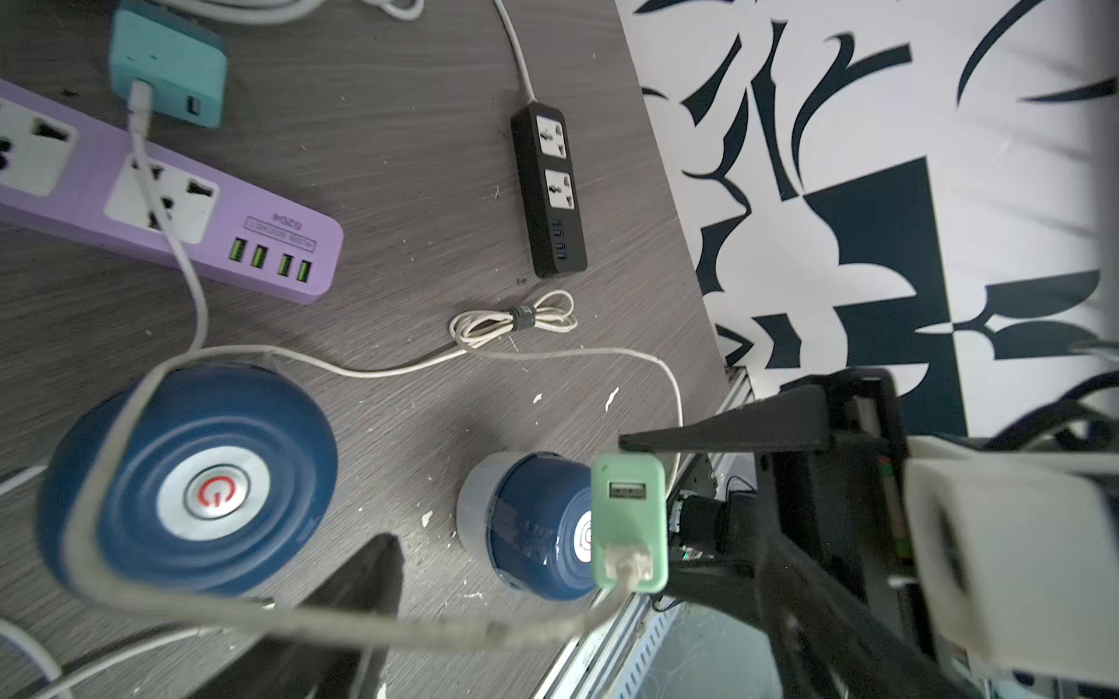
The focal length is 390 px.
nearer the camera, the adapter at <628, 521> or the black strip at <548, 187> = the adapter
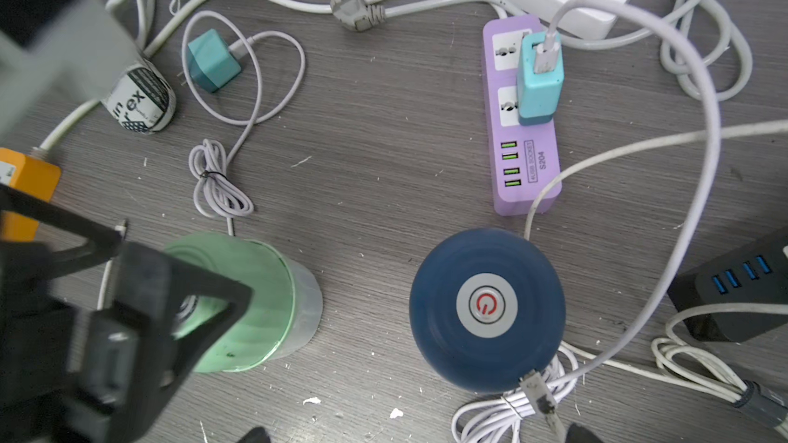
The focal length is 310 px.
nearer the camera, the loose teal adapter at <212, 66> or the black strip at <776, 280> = the black strip
